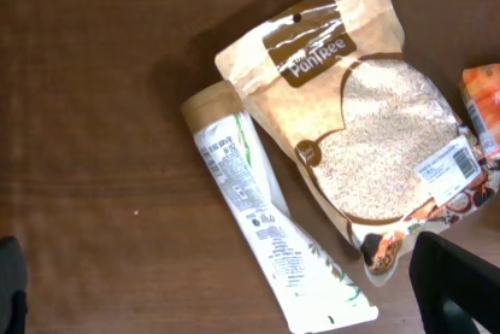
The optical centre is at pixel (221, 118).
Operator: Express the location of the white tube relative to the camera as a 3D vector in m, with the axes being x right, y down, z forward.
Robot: (0.082, 0.144, 0.303)
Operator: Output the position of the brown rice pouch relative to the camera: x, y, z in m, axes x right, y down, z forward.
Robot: (0.114, -0.005, 0.330)
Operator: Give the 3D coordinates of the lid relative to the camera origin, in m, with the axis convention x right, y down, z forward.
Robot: (-0.003, -0.011, 0.297)
